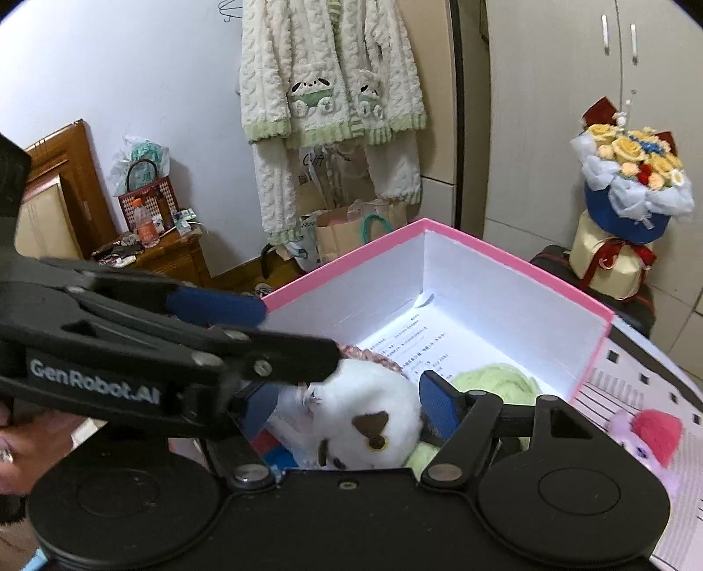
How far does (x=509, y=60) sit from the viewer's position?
1.891ft

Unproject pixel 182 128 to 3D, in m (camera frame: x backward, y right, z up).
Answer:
(-1.073, -0.676, 0.722)

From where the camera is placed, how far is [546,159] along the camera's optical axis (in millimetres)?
663

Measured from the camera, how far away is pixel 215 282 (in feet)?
5.00

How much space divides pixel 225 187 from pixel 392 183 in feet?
2.47

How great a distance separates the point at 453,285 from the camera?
32.6 centimetres

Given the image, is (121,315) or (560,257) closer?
(121,315)

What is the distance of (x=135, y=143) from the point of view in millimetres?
950

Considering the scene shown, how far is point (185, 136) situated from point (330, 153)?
0.64m

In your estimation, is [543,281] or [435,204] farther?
[435,204]

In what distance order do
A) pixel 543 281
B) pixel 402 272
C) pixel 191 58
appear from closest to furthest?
pixel 543 281
pixel 402 272
pixel 191 58

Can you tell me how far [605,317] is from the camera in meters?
0.19

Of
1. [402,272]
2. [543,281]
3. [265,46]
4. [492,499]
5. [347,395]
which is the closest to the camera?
[492,499]

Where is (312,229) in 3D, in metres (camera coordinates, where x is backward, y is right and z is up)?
(-1.243, -0.135, 0.293)

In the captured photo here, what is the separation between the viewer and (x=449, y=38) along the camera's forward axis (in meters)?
0.72

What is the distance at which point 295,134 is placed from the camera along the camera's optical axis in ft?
2.62

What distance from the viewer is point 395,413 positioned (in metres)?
0.18

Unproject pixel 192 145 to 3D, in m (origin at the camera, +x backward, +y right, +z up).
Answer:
(-1.141, -0.646, 0.666)

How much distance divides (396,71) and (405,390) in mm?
957

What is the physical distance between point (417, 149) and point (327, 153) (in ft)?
1.51

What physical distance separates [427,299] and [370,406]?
206mm

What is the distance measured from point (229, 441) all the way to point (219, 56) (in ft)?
4.85

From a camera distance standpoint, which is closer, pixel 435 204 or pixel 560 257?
pixel 560 257
